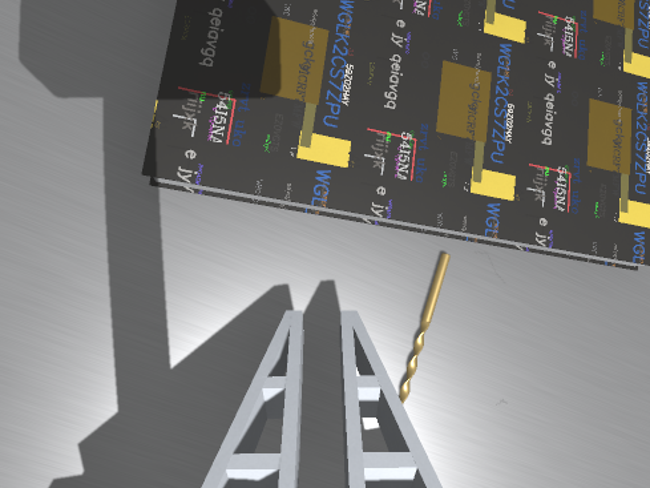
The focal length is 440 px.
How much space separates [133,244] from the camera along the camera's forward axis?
0.147 metres

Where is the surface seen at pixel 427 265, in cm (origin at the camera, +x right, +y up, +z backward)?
(3.9, -0.8, -16.7)

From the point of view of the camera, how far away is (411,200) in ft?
0.505

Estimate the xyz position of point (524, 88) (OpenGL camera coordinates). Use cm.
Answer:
(7.7, 6.0, -16.9)

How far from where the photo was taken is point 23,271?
0.139m

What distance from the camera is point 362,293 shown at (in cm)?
16.1

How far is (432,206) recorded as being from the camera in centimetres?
15.5

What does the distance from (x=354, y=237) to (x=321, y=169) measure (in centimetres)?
2.9

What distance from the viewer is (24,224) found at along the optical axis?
14.1 cm

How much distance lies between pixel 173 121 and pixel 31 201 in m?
0.052

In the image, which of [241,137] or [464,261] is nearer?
[241,137]

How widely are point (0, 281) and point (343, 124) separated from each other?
120mm

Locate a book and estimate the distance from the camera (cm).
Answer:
(430, 111), 15.9 cm

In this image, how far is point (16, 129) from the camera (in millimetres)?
144

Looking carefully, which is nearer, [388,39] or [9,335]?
[9,335]

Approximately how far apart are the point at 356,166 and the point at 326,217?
0.022 meters

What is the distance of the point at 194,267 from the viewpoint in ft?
0.492

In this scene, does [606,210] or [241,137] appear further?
[606,210]
